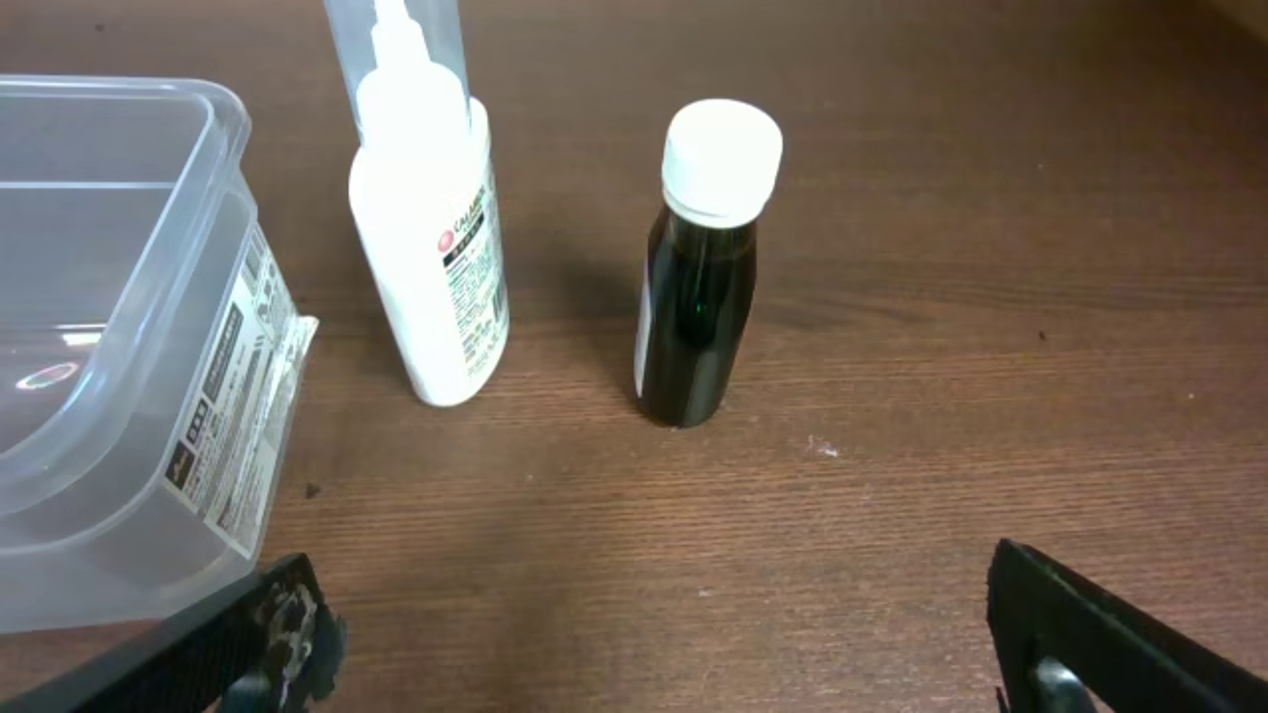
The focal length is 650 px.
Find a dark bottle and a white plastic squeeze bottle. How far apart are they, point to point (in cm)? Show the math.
Dark bottle: pixel (724, 147), depth ≈ 16.3 cm
White plastic squeeze bottle: pixel (421, 185), depth ≈ 16.8 cm
Offset in the image plane ≈ 7.9 cm
Depth offset = 16.8 - 16.3 = 0.5 cm
Straight-line distance = √(offset in the image plane² + depth offset²) = √(7.9² + 0.5²) = 7.9 cm
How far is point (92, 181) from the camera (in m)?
0.20
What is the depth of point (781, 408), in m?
0.25
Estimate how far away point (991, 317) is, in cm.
28.4
